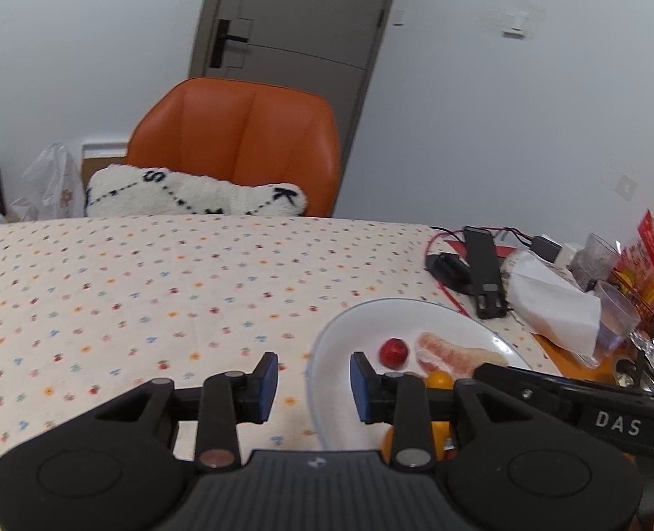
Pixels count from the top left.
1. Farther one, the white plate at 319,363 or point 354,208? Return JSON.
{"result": "point 354,208"}
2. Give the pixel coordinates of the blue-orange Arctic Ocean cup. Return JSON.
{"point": null}
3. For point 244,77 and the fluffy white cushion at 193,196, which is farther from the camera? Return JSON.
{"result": "point 244,77"}
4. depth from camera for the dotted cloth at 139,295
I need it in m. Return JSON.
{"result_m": 0.265}
